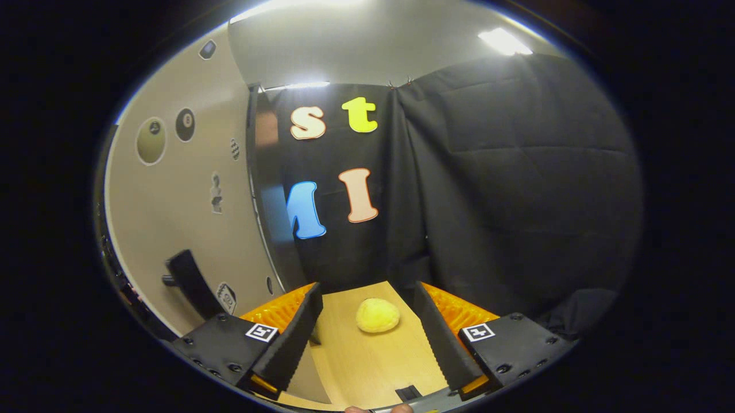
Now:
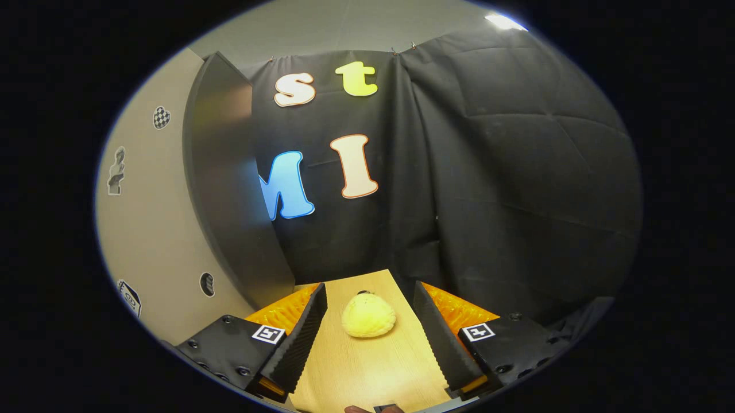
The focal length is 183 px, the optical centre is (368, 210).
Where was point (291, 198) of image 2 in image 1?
[307, 222]
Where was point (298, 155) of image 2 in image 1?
[313, 185]
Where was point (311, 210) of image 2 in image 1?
[323, 232]
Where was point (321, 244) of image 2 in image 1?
[330, 261]
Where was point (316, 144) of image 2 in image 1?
[327, 175]
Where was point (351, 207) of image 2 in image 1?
[356, 230]
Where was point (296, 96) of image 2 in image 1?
[309, 130]
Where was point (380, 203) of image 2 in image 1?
[379, 226]
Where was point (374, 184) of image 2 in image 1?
[375, 211]
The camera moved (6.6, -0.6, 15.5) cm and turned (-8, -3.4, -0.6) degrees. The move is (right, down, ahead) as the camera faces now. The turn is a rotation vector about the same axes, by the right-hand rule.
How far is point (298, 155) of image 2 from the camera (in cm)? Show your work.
Match in image 1: (313, 185)
Lens distortion: too large to triangulate
Estimated depth ≈ 66.0 cm
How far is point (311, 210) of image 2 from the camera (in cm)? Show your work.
Match in image 1: (323, 232)
Lens distortion: small
Without the rotation = (323, 232) rotated by (8, 3.4, 0.6) degrees = (335, 206)
Parallax in x = 335 − 311 = 24 px
Pixels from centre = 335 − 368 = -33 px
Depth = (focal length × move right − pixels from centre × move ahead) ÷ parallax = (183 × 6.6 − (-33) × 15.5) ÷ 24 = (1207.8 − (-511.5)) ÷ 24 = 1719.3 ÷ 24 = 71.6 cm
